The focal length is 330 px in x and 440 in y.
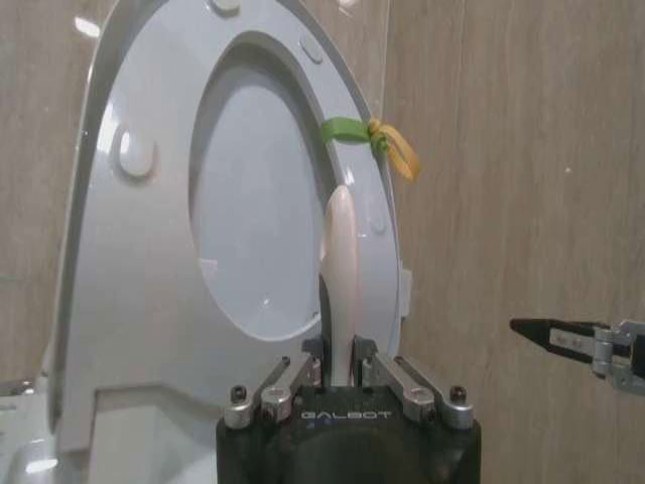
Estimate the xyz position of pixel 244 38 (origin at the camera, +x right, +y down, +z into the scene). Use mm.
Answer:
(-112, -208, 439)

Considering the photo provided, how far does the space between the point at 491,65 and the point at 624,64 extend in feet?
0.817

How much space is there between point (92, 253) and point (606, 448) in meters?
0.750

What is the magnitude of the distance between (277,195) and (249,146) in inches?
2.46

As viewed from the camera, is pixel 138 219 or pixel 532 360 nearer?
pixel 138 219

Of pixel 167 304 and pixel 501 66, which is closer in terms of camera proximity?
pixel 167 304

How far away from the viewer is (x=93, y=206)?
27.9cm

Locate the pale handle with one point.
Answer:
(339, 262)

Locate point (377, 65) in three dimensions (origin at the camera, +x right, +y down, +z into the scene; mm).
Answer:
(153, -414, 1002)

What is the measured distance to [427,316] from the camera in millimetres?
797

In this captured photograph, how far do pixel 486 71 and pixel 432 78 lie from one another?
155 millimetres

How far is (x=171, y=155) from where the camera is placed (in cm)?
32.3

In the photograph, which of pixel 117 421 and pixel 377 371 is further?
pixel 117 421

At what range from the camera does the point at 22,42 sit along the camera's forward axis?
513mm

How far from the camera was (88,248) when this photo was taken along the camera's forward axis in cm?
27.6

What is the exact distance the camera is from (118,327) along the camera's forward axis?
29.3cm

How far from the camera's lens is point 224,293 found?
39.8 cm

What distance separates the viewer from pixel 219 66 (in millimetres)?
432
